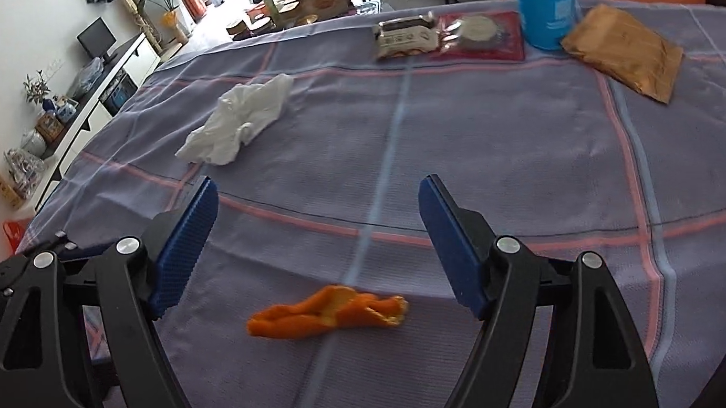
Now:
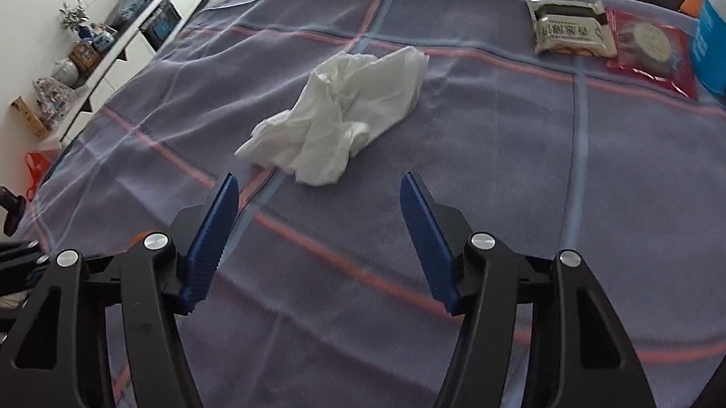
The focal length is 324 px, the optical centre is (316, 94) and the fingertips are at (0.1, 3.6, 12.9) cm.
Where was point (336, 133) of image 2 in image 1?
[235, 133]
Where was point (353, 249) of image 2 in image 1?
[244, 196]
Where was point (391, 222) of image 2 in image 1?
[267, 177]
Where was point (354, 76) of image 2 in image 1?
[248, 99]
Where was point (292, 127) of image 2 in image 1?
[208, 134]
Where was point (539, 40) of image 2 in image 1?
[378, 51]
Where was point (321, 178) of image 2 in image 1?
[226, 160]
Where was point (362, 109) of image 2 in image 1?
[253, 118]
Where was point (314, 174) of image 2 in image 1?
[222, 159]
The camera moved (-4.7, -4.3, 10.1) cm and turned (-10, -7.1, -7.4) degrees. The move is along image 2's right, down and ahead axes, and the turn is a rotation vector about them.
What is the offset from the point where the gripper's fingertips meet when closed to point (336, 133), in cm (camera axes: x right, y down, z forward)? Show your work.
In image 1: (235, 133)
Lens distortion: small
Corrected for the turn = (235, 133) rotated by (10, 7.1, 7.4) degrees = (276, 68)
Parallax in y = 68 − 133 = -65 px
Pixels from centre = 68 − 94 = -26 px
Depth = (focal length × move down − pixels from centre × move ahead) / parallax = (324 × (-4.3) − (-26) × 10.1) / (-65) = (-1393.2 − (-262.6)) / (-65) = -1130.6 / (-65) = 17.4 cm
Right of the camera = (x − centre x) × depth / focal length = (336 − 316) × 17.4 / 324 = 1.1 cm
Down from the camera = (y − centre y) × depth / focal length = (133 − 94) × 17.4 / 324 = 2.1 cm
Offset = (right, down, depth) − fingertips = (1.1, 2.1, 17.4) − (0.1, 3.6, 12.9) = (1.0, -1.5, 4.5) cm
If I closed now, would that point be between the fingertips? no
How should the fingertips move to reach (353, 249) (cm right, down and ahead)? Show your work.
In image 1: (244, 196)
Lens distortion: small
Corrected for the turn = (244, 196) rotated by (10, 7.1, 7.4) degrees = (279, 128)
Parallax in y = 128 − 249 = -121 px
Pixels from centre = 128 − 94 = 34 px
Depth = (focal length × move down − pixels from centre × move ahead) / parallax = (324 × (-4.3) − 34 × 10.1) / (-121) = (-1393.2 − 343.4) / (-121) = -1736.6 / (-121) = 14.4 cm
Right of the camera ≈ 1.8 cm
Down from the camera ≈ 7.6 cm
Offset = (right, down, depth) − fingertips = (1.8, 7.6, 14.4) − (0.1, 3.6, 12.9) = (1.7, 4.0, 1.5) cm
If I closed now, would that point be between the fingertips? no
